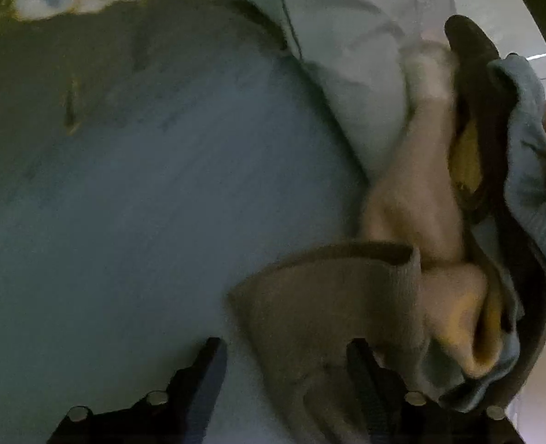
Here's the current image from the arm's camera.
[INFO] camera range to the spot at pixel column 399, row 164 (inches): 6.4
[INFO] the spot at pixel column 217, row 438 depth from viewpoint (inches): 3.9
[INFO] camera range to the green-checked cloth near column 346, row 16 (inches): Not in the image
